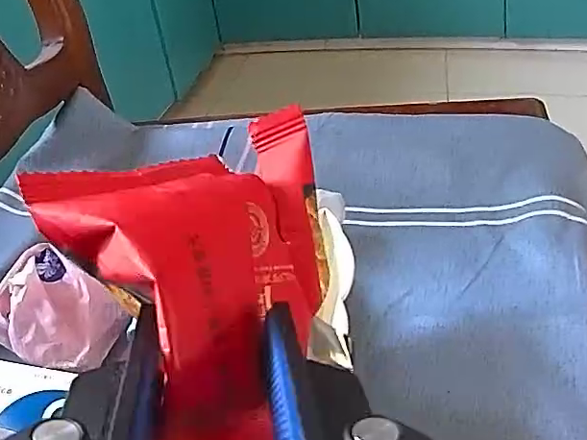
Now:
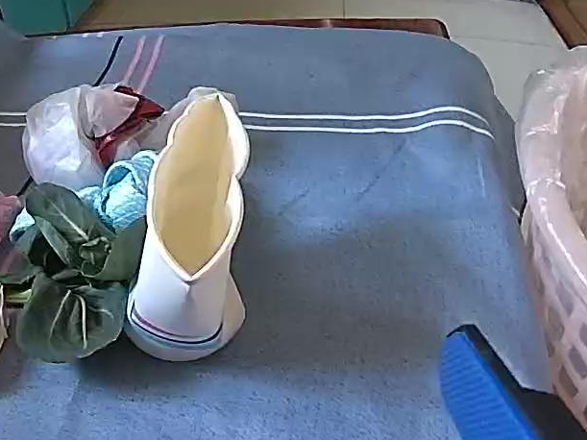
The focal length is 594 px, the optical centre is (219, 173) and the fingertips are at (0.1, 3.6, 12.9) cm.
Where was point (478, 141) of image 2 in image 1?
[575, 231]
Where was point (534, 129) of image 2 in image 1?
out of view
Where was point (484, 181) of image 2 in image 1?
[580, 274]
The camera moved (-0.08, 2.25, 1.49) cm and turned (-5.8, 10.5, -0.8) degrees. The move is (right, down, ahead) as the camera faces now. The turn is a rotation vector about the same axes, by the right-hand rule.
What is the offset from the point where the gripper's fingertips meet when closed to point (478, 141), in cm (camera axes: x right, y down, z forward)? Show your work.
Match in image 1: (575, 231)
Lens distortion: too large to triangulate
Depth by eye: about 31.5 cm
Right of the camera: about 14.8 cm
Down from the camera: about -1.8 cm
Offset = (right, down, depth) - fingertips = (14.8, -1.8, 31.5) - (0.1, 3.6, 12.9) = (14.7, -5.4, 18.6) cm
Between the fingers? no
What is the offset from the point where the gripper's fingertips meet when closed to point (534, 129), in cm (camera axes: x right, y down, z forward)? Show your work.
Match in image 1: out of view, so can't triangulate
Depth by eye: about 24.6 cm
Right of the camera: about 14.6 cm
Down from the camera: about -2.1 cm
Offset = (right, down, depth) - fingertips = (14.6, -2.1, 24.6) - (0.1, 3.6, 12.9) = (14.5, -5.7, 11.7) cm
Between the fingers? no
